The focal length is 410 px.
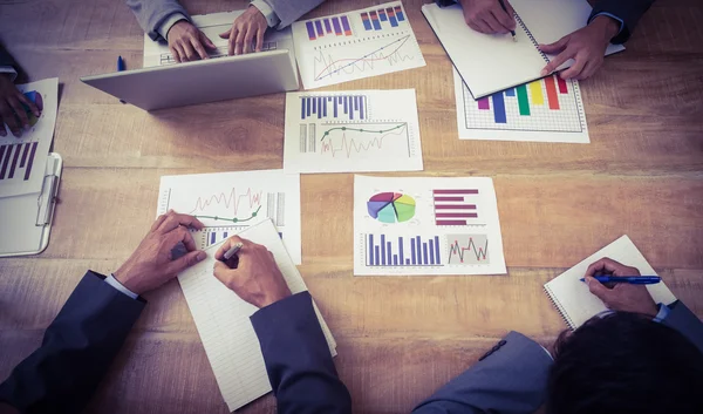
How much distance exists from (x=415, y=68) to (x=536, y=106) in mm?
321

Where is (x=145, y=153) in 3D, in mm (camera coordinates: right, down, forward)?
(-512, -134, 1021)

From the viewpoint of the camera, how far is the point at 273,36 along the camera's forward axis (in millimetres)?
1116

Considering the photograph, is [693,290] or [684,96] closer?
[693,290]

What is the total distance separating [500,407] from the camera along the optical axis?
772 millimetres

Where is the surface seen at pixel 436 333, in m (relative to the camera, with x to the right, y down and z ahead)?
(0.18, 0.27, 0.86)

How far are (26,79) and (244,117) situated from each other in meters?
0.61

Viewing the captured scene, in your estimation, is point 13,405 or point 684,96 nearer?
point 13,405

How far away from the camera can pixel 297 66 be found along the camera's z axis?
108cm

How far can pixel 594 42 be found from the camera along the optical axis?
40.8 inches

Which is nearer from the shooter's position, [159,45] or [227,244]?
[227,244]

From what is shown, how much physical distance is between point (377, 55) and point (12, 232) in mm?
985

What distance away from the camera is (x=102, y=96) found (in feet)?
3.53

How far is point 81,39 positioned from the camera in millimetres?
1138

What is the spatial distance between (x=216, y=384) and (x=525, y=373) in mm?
616

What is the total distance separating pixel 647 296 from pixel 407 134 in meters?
0.62

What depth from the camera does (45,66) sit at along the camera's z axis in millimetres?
1111

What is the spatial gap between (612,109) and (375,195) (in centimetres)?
65

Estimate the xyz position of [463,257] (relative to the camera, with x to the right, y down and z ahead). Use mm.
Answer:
(249, 112, 912)

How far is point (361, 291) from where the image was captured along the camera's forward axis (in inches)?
35.2

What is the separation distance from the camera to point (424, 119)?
1.03 m
